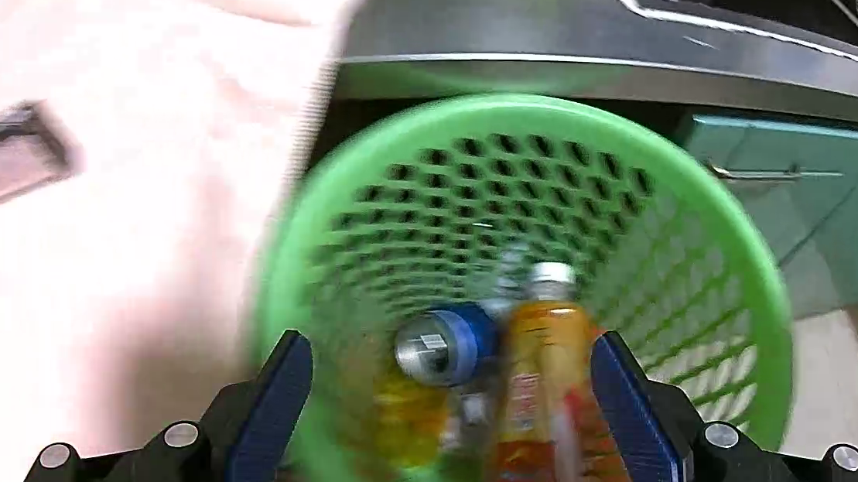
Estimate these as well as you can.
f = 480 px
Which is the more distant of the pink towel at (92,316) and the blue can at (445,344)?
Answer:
the blue can
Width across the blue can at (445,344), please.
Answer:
8.0 cm
